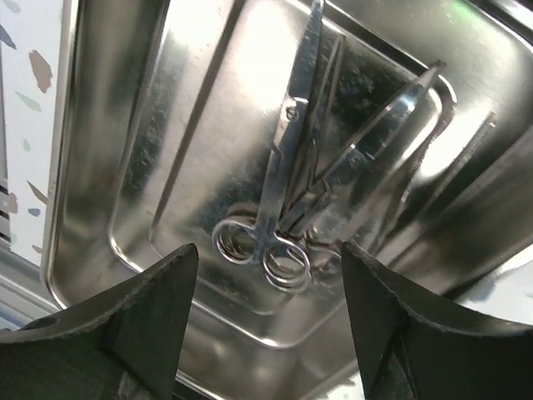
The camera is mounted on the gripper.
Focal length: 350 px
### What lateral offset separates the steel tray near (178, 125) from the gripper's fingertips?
0.044 m left

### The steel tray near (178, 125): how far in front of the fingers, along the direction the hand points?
0.052 m

